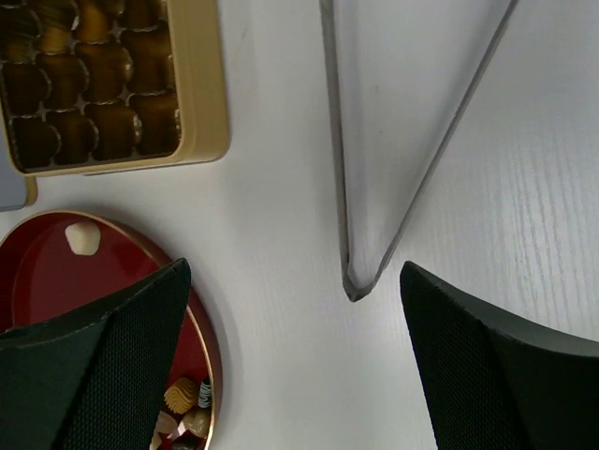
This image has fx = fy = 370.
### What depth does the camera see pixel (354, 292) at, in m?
0.273

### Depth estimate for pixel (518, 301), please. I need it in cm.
23.5

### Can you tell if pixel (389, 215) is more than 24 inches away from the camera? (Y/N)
N

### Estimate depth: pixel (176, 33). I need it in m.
0.231

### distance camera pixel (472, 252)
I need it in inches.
9.5

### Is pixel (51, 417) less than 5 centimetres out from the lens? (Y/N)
N

